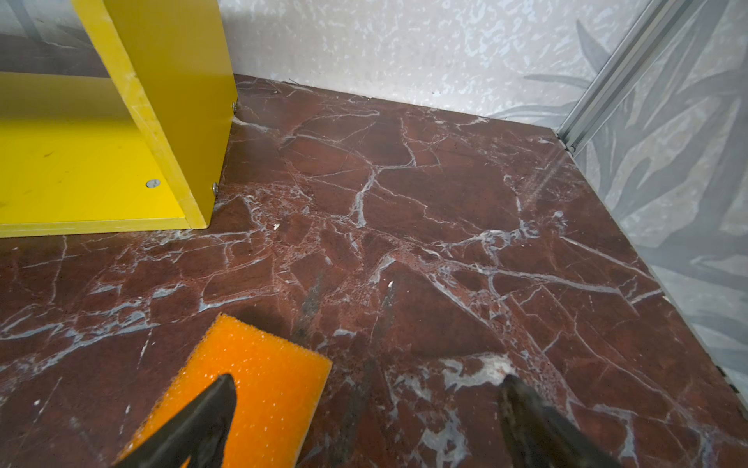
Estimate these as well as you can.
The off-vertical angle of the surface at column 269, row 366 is 87°.
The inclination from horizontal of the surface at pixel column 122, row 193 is 1°.
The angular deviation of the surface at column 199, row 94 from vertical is 1°.
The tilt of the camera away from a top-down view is 40°.
